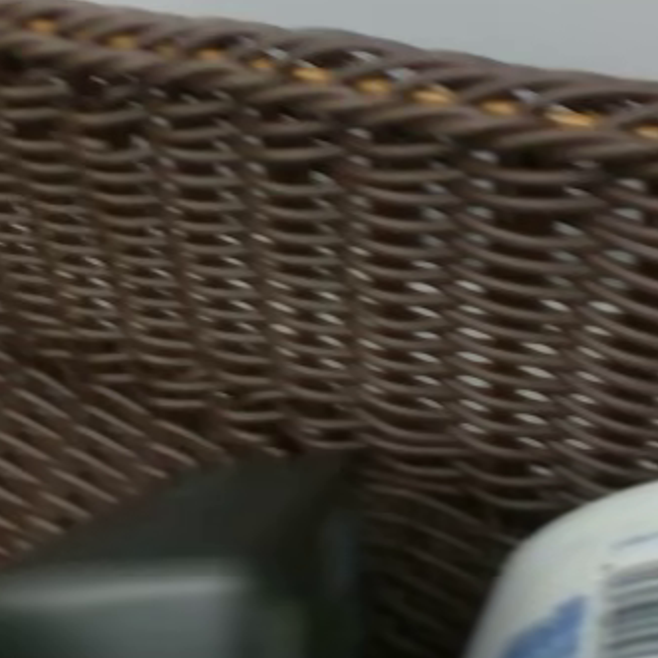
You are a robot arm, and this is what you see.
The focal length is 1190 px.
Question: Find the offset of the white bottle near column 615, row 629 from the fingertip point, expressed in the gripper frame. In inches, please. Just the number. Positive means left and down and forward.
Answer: [-1.7, 1.3, 1.5]

